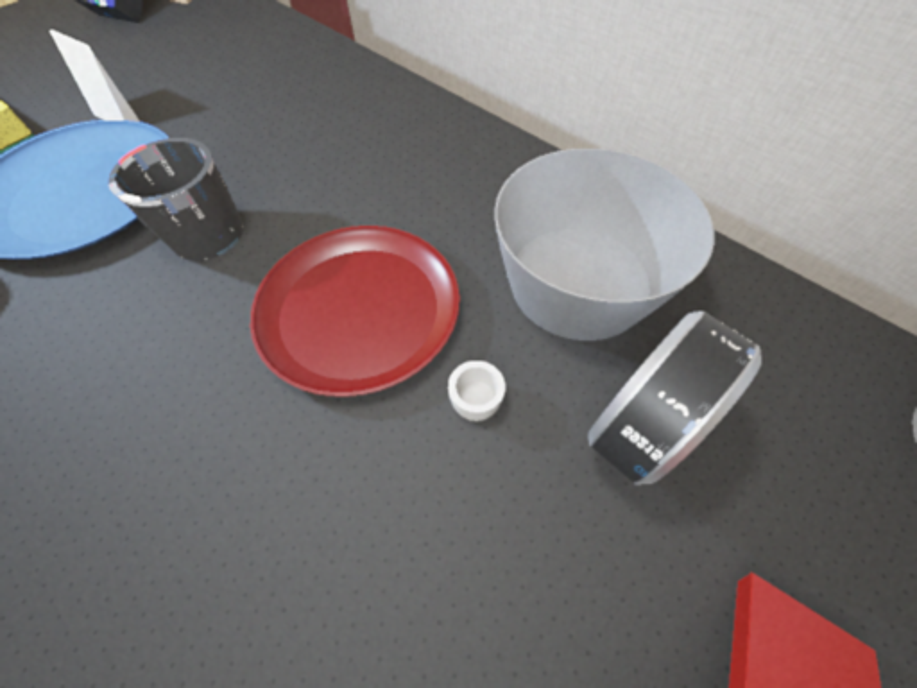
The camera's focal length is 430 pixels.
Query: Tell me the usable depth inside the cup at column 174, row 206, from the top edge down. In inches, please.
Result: About 2.1 in
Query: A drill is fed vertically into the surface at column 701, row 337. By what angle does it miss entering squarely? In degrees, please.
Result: About 9°
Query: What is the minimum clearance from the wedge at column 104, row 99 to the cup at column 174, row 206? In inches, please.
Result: About 5.7 in
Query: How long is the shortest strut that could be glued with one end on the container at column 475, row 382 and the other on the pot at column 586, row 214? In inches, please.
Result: About 1.8 in
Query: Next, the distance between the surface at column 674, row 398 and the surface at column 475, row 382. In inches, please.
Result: About 4.6 in
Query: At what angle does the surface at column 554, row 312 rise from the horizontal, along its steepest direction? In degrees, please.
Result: About 76°
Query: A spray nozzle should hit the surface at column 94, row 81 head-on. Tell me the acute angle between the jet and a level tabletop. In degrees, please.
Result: About 12°
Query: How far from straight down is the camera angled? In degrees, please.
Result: About 31°
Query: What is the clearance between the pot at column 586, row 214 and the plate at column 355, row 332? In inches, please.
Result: About 1.3 in
